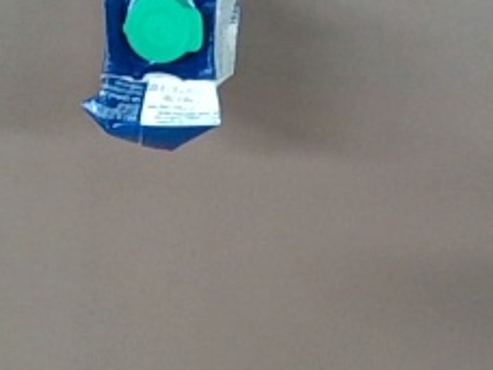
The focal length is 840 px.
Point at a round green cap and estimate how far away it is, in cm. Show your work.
Pixel: (161, 16)
Opposite edges: (124, 23), (202, 23)
Apparent size = 202 - 124 = 78 px
True size ~ 3.5 cm
Depth = focal length * true size / apparent size = 840 * 3.5 / 78 = 37.7 cm
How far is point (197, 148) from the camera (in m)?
0.576
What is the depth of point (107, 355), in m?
0.603
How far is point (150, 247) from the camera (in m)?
0.589
